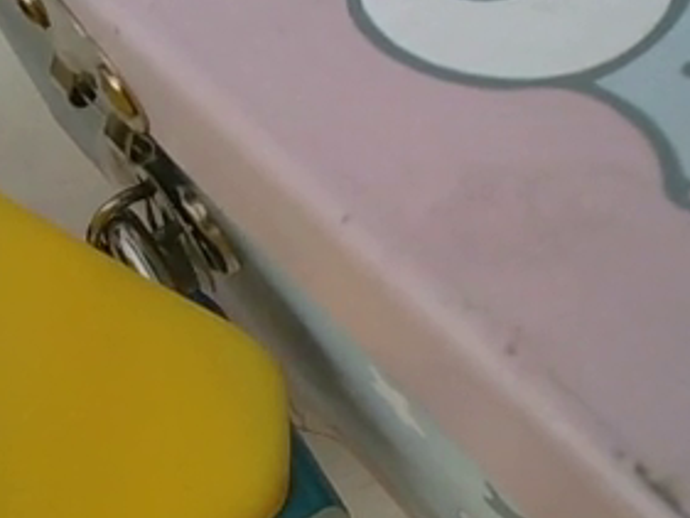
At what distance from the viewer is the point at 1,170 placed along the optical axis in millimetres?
234

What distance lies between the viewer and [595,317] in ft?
0.164

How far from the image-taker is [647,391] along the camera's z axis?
1.86 inches

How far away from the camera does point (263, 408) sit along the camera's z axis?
8.1 centimetres

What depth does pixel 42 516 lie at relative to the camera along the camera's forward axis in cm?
6.5

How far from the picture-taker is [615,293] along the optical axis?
0.165 ft

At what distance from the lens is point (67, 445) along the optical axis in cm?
6.7
